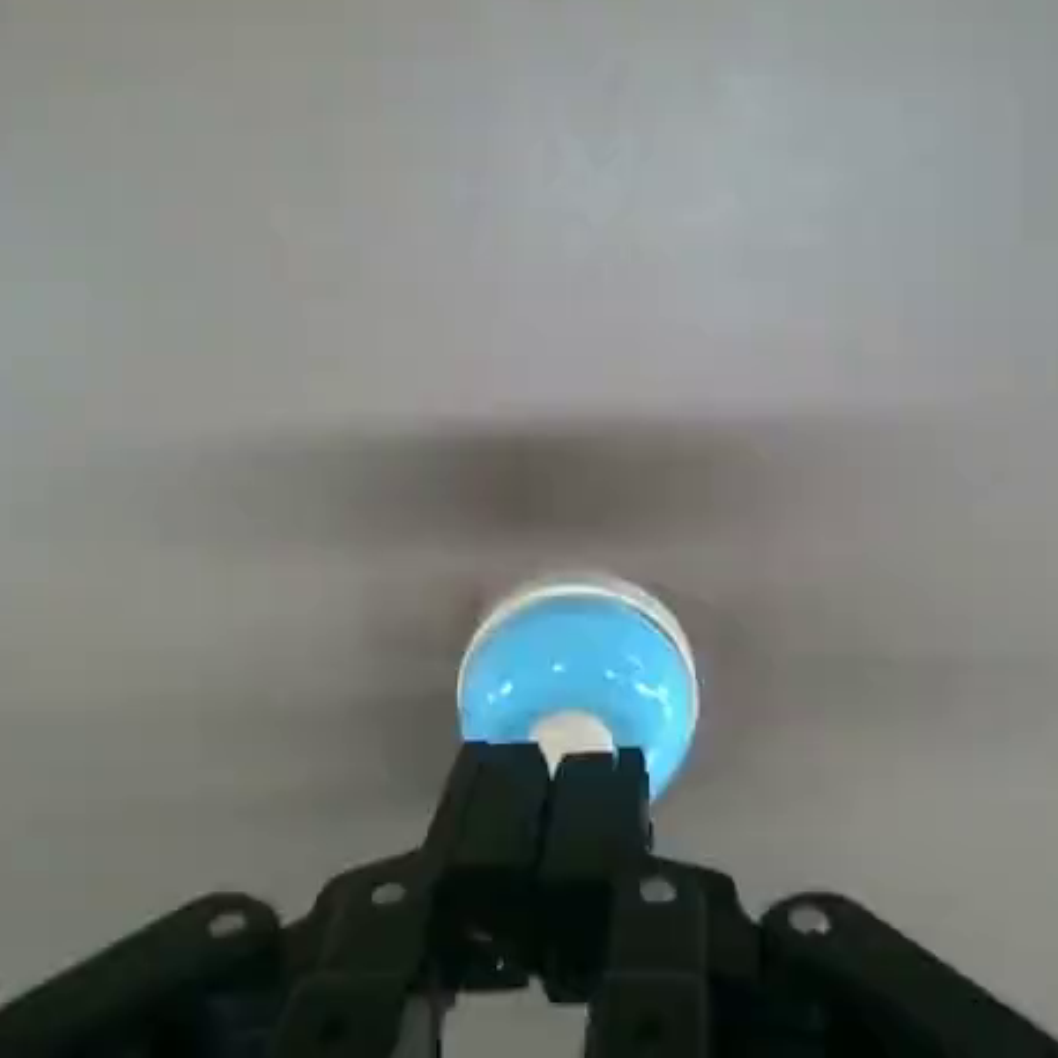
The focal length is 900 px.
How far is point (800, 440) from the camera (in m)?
0.226
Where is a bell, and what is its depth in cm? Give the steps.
Location: (578, 682)
Opposite edges: (473, 638), (698, 708)
Size in pixels = √((698 - 473)² + (708 - 638)²) = 236 px
Actual size ≈ 5.9 cm
Distance = focal length · actual size / size in pixels = 900 · 5.9 / 236 = 22.5 cm
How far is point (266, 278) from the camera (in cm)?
22.2
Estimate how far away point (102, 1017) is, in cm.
8.3
